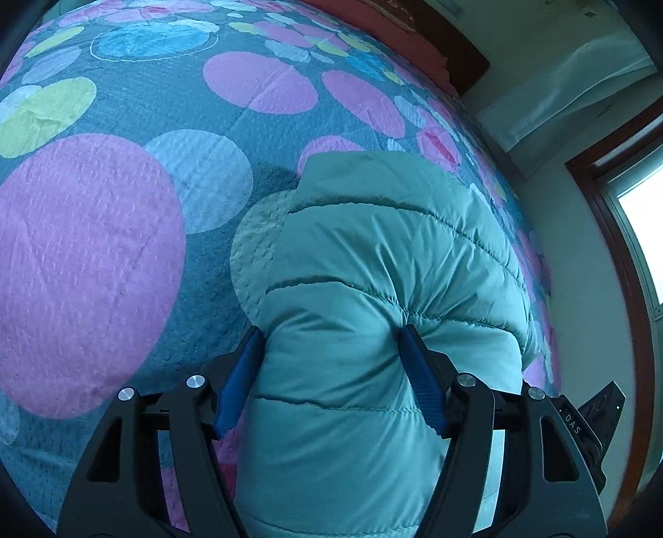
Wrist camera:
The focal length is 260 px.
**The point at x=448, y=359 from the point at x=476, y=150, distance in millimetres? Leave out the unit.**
819

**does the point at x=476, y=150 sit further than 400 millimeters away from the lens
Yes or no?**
Yes.

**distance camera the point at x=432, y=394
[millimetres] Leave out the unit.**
74

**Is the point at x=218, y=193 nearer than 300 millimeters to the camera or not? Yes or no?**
Yes.

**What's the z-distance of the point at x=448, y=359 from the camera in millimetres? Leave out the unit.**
86

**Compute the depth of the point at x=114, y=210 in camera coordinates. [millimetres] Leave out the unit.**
102

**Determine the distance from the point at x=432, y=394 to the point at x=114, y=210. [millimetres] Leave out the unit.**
174

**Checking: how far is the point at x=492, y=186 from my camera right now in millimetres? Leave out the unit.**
567

